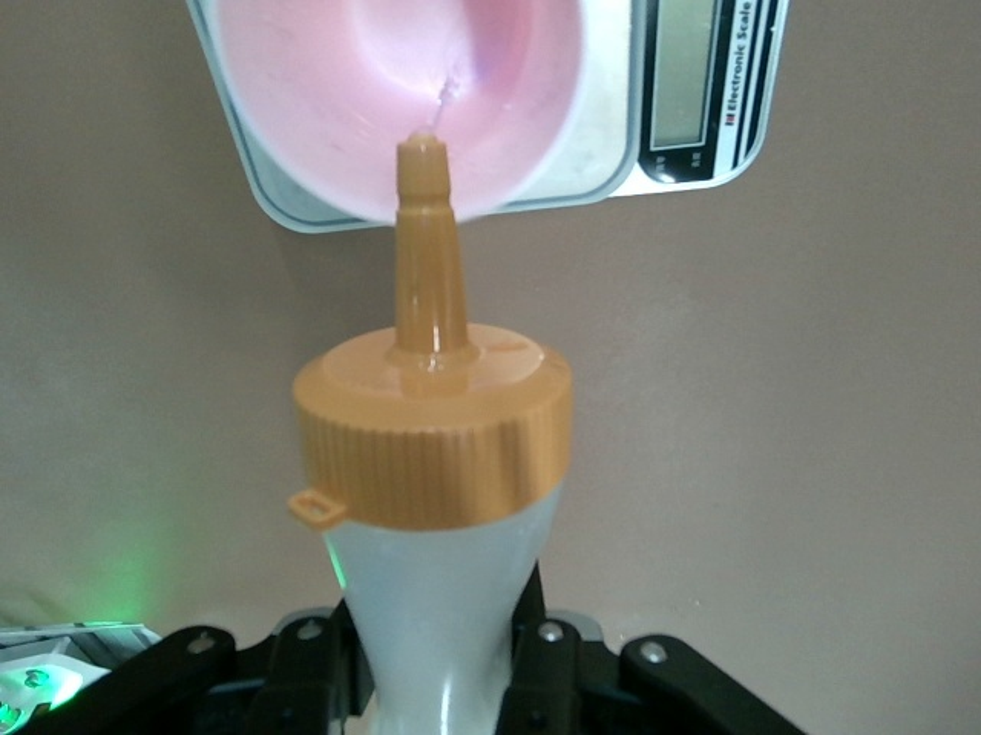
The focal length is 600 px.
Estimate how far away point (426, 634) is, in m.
0.11
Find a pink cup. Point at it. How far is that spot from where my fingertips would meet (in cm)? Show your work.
Where the fingertips would meet: pixel (455, 585), depth ≈ 16.4 cm
Pink cup: pixel (334, 80), depth ≈ 16.3 cm
Forward = object depth - fingertip depth = 16.3 - 16.4 = -0.1 cm
Right of the fingertips ≈ -3.3 cm
Down from the fingertips ≈ -14.0 cm
Distance = sqrt(forward^2 + right^2 + down^2) = sqrt((-0.1)^2 + (-3.3)^2 + (-14.0)^2) = 14.4 cm
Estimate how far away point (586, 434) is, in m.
0.35
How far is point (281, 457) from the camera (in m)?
0.36
